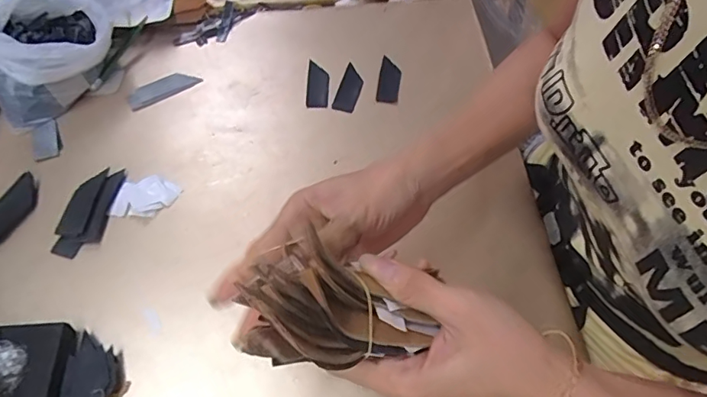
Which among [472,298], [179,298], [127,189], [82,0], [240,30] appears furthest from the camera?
[240,30]

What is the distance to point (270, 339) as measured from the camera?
0.205 m

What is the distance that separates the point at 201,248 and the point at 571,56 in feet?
1.068

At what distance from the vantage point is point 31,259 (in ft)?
1.387

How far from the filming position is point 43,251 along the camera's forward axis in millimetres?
427

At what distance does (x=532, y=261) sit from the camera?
0.428m

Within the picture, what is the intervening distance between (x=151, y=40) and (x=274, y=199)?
0.256 m

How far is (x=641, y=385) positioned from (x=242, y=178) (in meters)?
0.352

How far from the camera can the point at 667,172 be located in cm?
23.2

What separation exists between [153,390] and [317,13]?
43.5cm

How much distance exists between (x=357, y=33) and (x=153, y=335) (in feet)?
1.256

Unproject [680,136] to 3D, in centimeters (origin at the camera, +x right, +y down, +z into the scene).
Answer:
(14.8, -2.8, 22.2)

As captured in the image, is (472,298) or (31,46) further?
(31,46)

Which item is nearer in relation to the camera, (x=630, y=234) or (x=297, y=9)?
(x=630, y=234)

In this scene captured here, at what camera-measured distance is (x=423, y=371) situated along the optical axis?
24.4 centimetres

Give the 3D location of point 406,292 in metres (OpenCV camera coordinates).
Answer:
(0.027, 0.047, 0.247)

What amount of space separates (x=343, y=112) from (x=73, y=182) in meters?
0.267

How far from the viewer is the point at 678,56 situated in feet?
0.707

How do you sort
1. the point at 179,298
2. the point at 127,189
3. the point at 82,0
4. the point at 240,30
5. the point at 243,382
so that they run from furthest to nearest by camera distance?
the point at 240,30 > the point at 82,0 > the point at 127,189 > the point at 179,298 > the point at 243,382

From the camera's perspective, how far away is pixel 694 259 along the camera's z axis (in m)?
0.228

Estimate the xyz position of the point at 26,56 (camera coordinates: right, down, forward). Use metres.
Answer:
(-0.301, -0.131, 0.452)

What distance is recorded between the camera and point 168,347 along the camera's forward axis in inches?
15.12

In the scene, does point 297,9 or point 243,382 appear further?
point 297,9
